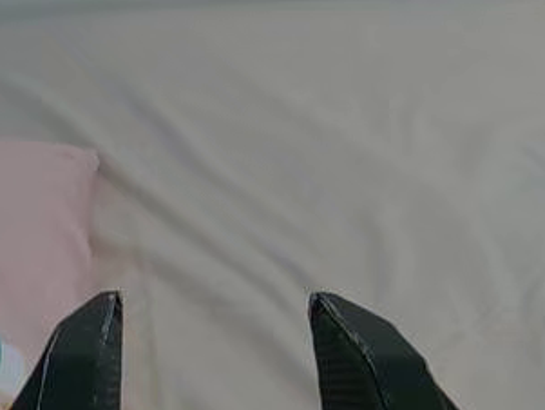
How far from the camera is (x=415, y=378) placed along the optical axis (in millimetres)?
88

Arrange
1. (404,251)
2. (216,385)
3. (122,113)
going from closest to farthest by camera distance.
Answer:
(216,385)
(404,251)
(122,113)

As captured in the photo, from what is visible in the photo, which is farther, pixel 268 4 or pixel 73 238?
pixel 268 4

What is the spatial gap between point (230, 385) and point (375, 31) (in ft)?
1.718

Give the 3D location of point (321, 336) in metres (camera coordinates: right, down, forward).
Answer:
(0.007, 0.019, 0.109)

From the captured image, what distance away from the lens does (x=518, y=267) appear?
584 mm

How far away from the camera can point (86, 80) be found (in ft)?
2.580

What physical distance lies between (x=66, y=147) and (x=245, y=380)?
0.861 feet

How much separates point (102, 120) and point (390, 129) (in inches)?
11.13

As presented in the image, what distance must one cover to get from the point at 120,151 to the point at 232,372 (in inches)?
11.14

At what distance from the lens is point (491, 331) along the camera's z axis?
1.745ft

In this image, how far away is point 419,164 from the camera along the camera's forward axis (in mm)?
687

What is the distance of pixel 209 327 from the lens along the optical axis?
521 millimetres

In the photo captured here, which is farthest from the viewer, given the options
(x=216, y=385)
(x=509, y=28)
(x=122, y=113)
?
(x=509, y=28)

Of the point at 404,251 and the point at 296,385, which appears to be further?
the point at 404,251

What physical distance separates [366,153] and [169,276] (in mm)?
237

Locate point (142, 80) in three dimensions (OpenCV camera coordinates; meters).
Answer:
(-0.142, -0.135, 0.788)

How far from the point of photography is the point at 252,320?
1.733 feet

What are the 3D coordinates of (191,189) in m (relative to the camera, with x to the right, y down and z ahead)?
(-0.072, -0.014, 0.643)

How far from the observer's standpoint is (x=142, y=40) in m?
0.851

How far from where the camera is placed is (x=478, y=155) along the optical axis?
0.702m

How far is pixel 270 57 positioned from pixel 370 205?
0.268 meters

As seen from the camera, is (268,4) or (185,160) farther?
(268,4)
